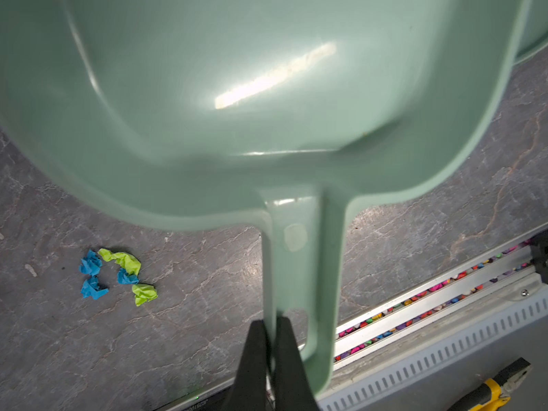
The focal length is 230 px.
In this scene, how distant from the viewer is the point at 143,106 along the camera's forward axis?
6.6 centimetres

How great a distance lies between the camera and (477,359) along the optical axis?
1.169 ft

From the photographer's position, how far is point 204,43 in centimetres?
6.4

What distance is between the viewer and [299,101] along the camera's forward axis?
7.7 centimetres

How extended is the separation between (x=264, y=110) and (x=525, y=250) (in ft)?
1.468

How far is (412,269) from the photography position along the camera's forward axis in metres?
0.318

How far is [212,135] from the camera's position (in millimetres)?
74

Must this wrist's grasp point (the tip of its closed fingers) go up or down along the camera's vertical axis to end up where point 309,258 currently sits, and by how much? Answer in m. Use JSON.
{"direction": "up", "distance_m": 0.032}

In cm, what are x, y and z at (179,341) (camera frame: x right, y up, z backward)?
(-12.4, -16.5, -29.9)

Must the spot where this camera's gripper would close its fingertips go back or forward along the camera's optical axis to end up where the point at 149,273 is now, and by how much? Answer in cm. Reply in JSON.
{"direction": "forward", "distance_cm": 18.3}

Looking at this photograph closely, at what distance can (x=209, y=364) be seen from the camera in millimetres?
311

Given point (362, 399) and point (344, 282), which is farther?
point (362, 399)

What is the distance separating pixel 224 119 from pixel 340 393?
0.399 meters

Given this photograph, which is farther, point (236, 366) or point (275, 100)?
point (236, 366)

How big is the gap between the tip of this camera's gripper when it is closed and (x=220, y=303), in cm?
22.2

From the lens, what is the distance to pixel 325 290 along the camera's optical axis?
0.288ft

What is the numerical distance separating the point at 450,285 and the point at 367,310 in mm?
120

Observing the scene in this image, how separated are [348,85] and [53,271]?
360mm

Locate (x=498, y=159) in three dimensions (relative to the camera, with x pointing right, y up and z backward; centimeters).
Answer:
(28.3, 5.5, -30.3)

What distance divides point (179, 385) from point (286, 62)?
386mm

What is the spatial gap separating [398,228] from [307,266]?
265 millimetres

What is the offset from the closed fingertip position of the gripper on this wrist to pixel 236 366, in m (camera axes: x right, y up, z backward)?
(-0.049, -0.163, -0.233)

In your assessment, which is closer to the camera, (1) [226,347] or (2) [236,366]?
(1) [226,347]

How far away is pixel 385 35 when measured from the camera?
7.3cm

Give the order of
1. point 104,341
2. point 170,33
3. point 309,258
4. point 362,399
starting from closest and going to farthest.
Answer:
point 170,33
point 309,258
point 104,341
point 362,399

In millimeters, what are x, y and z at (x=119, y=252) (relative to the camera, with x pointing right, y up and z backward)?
(-182, -51, -265)

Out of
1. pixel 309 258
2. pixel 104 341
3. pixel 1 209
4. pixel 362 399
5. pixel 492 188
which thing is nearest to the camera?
pixel 309 258
